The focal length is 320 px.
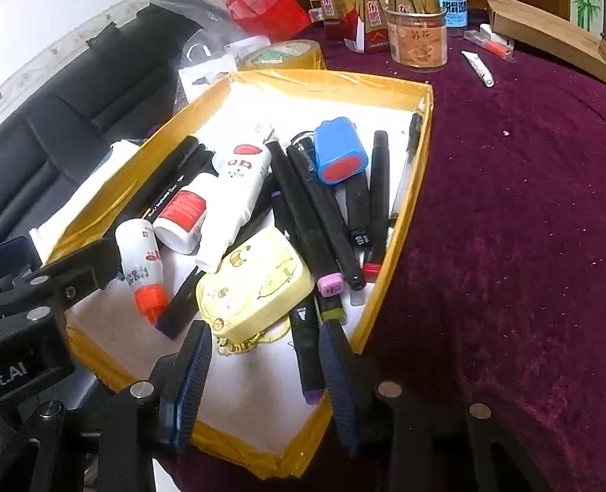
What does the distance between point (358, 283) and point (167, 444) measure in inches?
4.58

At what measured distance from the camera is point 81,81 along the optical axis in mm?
818

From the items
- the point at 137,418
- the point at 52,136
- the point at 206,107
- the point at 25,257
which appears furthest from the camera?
the point at 52,136

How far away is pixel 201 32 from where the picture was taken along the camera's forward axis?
1013 millimetres

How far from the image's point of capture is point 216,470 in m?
0.138

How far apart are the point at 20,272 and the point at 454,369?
0.834ft

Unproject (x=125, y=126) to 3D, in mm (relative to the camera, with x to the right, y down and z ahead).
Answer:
(-621, -436, 953)

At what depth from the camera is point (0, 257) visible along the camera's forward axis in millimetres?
116

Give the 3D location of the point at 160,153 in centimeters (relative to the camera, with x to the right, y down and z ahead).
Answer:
(-13.3, -8.9, 27.2)

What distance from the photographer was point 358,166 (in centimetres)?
20.5

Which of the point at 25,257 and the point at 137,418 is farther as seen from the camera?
the point at 25,257

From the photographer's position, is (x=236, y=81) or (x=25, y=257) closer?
(x=25, y=257)

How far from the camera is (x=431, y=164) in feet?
0.810

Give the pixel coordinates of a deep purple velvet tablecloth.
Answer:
(544, 210)

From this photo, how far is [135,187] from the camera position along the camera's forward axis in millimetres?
254

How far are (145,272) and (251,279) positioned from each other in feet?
0.231

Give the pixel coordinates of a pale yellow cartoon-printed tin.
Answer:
(254,282)

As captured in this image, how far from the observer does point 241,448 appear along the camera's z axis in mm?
104

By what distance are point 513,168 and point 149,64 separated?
1.246 meters
